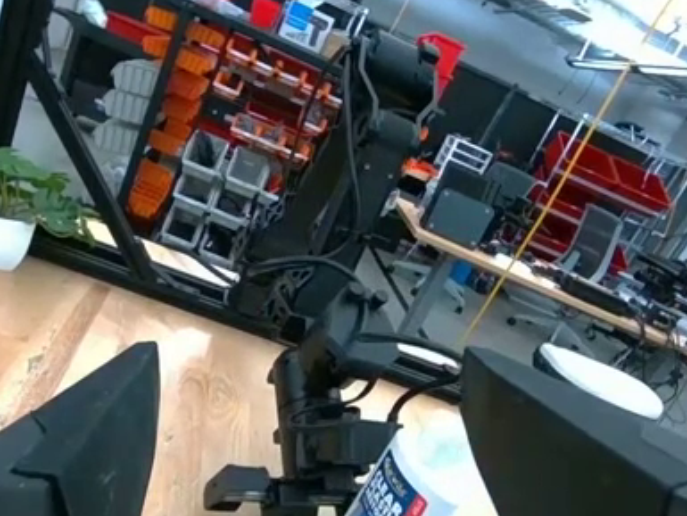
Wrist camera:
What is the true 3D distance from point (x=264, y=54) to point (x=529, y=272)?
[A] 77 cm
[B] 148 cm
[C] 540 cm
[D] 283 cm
B
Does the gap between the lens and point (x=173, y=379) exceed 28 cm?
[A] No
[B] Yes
B
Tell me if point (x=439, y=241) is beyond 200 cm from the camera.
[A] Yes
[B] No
A
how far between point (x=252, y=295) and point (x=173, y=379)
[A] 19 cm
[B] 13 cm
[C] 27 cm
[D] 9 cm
A
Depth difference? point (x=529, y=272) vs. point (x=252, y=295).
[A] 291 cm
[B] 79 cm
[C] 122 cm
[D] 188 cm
D
